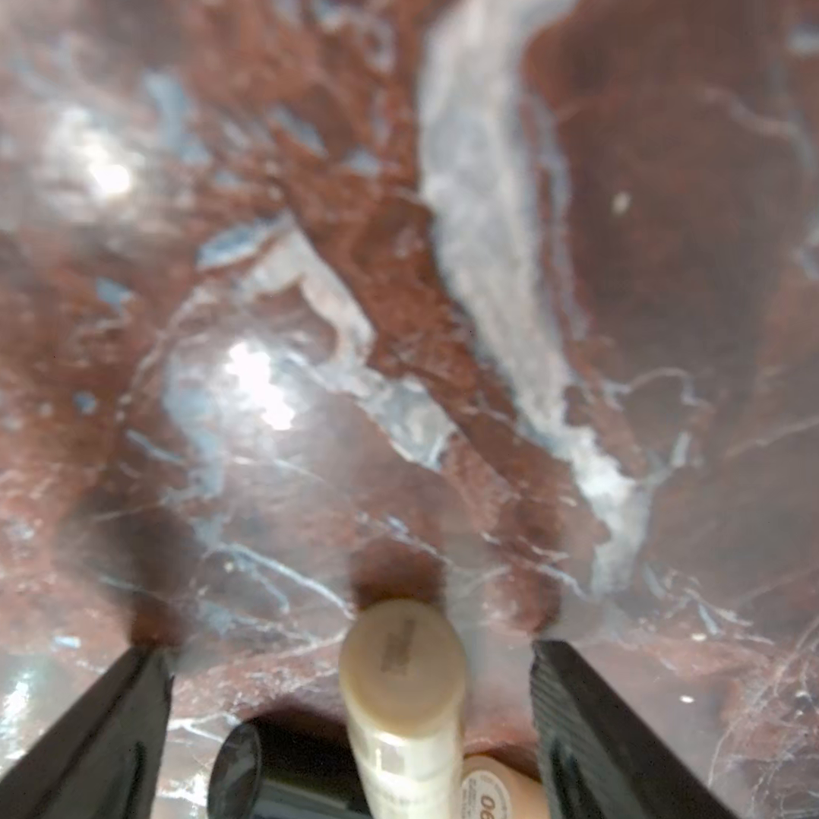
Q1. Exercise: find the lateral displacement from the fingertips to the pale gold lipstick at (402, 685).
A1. 0.008 m right

